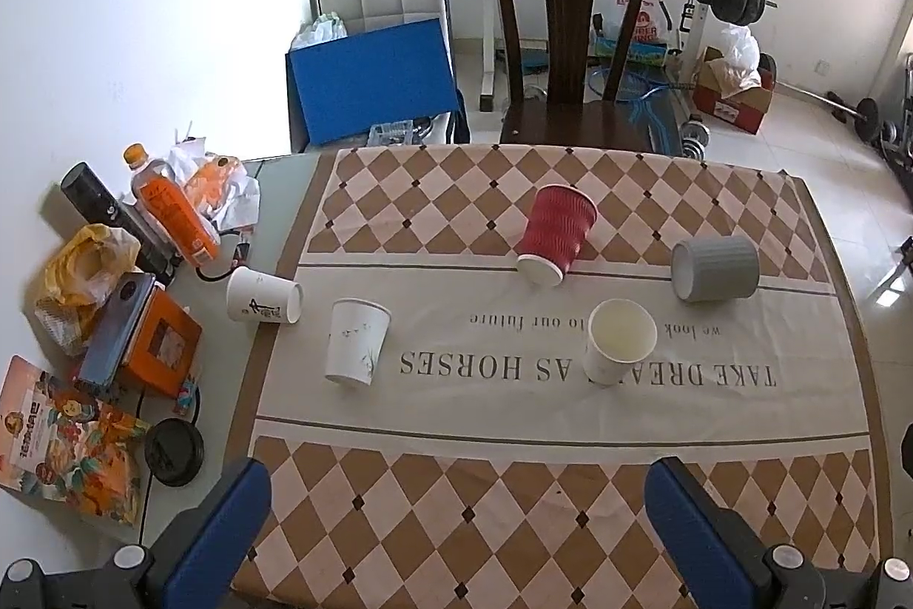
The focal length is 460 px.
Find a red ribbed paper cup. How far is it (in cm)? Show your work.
Pixel: (556, 243)
Edges: (527, 222), (580, 250)
Size in pixels = √((580 - 527)² + (250 - 222)²) = 60 px
Physical size ≈ 7.5 cm
Depth = focal length × physical size / size in pixels = 460 × 7.5 / 60 = 57.5 cm
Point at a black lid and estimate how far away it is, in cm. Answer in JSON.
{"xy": [175, 453], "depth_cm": 48.9}
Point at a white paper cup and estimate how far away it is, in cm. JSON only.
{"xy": [618, 339], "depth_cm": 46.2}
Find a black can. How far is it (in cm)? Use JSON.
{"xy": [97, 199], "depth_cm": 46.7}
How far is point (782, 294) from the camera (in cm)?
55.0
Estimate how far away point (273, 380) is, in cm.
55.3
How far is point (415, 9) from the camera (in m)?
1.124
